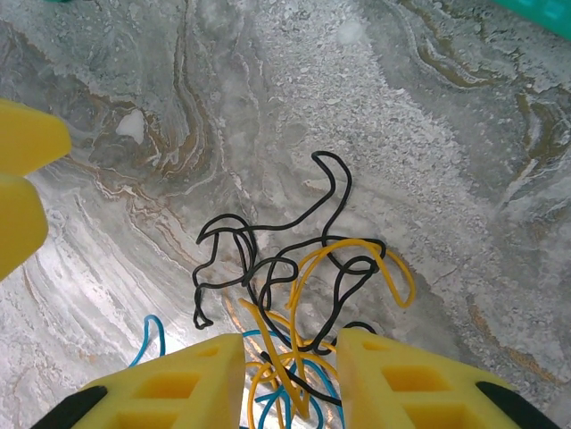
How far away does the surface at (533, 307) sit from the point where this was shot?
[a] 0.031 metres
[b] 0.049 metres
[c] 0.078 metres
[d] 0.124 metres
d
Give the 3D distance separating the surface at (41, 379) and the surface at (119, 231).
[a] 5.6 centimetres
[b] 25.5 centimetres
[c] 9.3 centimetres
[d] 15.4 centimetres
c
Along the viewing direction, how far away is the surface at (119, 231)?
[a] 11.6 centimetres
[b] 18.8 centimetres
b
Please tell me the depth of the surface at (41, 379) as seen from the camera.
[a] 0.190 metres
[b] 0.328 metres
a
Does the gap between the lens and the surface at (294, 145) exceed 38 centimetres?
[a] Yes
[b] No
b
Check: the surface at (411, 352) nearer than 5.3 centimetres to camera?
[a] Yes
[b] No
b
